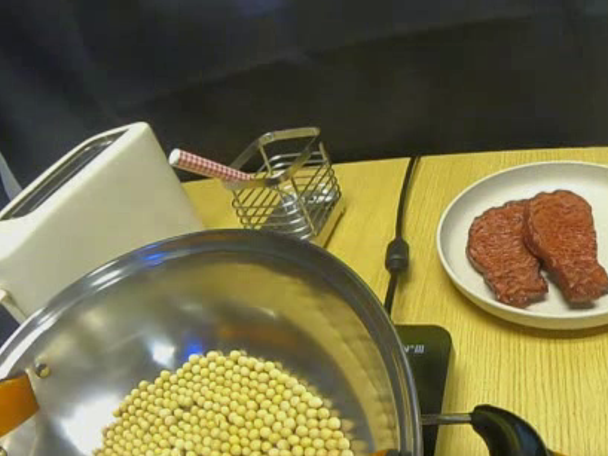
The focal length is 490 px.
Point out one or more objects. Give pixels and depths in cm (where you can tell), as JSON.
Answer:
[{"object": "cable", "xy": [400, 217]}, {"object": "pot", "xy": [182, 382], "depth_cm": 25.8}, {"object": "cooktop", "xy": [427, 352]}]

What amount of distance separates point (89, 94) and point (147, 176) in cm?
33.0

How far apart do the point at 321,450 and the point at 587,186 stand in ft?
1.218

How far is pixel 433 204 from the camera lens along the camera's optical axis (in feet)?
1.572

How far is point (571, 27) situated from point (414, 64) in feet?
0.632

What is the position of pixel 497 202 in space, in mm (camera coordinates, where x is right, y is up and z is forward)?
(175, 28, 413)

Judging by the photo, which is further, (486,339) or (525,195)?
(525,195)

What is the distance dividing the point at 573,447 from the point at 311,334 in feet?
0.572

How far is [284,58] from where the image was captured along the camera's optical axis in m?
0.593

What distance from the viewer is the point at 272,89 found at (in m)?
0.626

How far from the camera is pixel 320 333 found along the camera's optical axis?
21.4 cm

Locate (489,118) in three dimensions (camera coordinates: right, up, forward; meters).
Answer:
(0.219, 0.157, 0.541)

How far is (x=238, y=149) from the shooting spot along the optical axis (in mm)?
692

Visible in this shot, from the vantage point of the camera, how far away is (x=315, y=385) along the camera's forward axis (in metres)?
0.219

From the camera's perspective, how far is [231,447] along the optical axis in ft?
0.699

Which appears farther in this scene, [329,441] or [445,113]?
[445,113]

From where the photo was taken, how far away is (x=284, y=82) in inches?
24.15

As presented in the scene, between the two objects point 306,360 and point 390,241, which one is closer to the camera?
point 306,360
